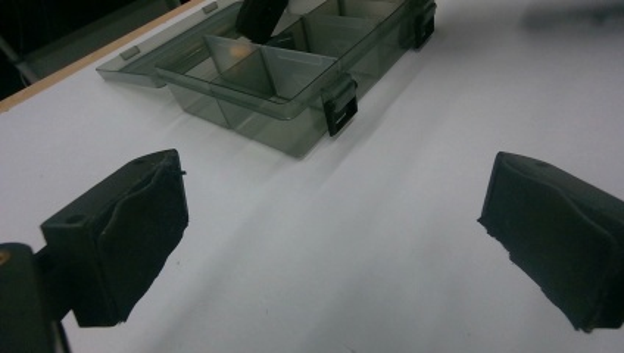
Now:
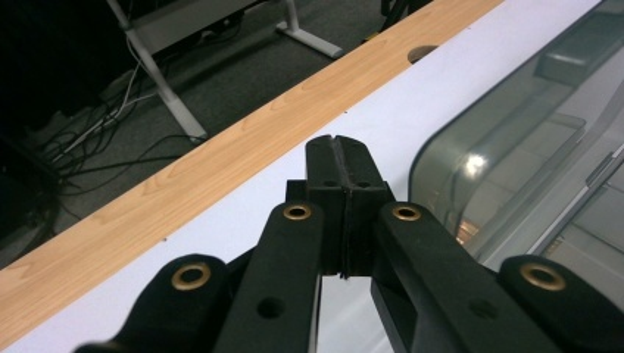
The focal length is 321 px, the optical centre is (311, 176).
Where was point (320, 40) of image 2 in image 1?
hidden
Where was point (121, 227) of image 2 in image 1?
out of view
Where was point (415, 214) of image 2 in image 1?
on the gripper
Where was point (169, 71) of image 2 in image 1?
hidden
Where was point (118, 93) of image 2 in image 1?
hidden
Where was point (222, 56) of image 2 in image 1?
hidden
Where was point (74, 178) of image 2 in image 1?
out of view
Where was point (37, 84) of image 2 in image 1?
out of view
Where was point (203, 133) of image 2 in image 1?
hidden
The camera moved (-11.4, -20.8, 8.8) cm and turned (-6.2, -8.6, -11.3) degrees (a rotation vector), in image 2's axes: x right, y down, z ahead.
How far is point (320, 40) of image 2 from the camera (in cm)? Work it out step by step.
In image 1: hidden, so can't triangulate
Estimated depth ≈ 169.1 cm
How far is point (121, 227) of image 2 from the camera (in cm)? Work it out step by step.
In image 1: out of view, so can't triangulate
Estimated depth ≈ 30.0 cm
